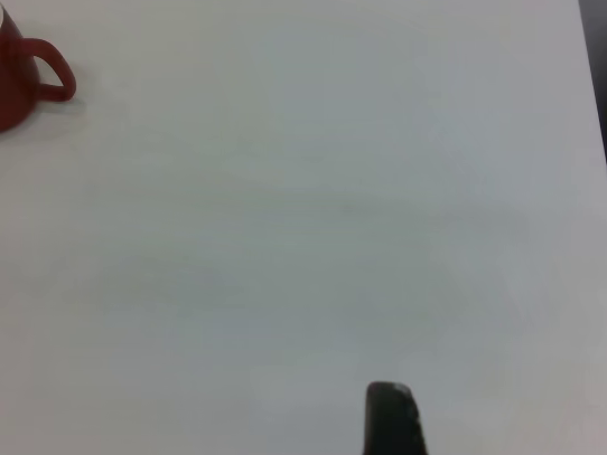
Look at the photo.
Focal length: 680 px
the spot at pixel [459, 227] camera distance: 54 cm
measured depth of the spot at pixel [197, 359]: 48 cm
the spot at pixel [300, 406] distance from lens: 47 cm
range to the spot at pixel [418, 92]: 61 cm
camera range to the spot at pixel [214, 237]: 53 cm
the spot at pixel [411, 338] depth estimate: 50 cm
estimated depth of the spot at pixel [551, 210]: 56 cm
